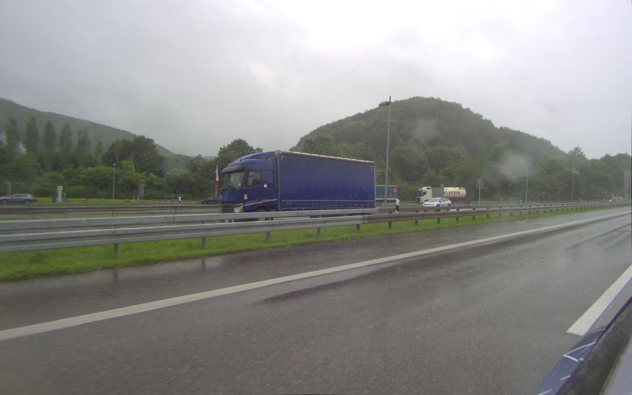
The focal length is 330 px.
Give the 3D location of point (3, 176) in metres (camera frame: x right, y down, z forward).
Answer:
(-73.86, -3.88, 78.16)

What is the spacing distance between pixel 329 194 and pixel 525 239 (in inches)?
431

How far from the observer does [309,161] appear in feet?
62.0

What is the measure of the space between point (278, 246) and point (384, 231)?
4.93 meters

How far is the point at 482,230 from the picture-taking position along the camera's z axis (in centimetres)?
1356

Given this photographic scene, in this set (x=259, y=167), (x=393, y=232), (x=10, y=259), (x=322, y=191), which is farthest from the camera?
(x=322, y=191)

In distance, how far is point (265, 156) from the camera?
1871 centimetres

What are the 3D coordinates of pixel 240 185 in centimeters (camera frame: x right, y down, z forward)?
(-357, -38, 1633)

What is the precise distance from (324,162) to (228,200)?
614 cm

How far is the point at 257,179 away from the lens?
16821mm

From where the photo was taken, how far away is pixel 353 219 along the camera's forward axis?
38.5 feet

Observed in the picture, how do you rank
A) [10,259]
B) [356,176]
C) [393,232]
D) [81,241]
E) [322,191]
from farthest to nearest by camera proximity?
[356,176]
[322,191]
[393,232]
[10,259]
[81,241]

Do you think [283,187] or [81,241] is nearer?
[81,241]

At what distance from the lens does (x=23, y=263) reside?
20.6 feet

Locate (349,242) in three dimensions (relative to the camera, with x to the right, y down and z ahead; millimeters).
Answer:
(1279, 1582, 11058)

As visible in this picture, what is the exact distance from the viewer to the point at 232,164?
17.2 meters

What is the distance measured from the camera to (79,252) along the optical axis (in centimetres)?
821

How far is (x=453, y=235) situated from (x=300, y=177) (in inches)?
358

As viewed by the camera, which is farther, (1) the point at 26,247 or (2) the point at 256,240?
(2) the point at 256,240

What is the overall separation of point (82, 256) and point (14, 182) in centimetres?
9662

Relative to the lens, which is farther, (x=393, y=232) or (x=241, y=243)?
(x=393, y=232)

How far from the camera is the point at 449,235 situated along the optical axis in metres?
11.7

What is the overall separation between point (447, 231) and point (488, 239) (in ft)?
6.70
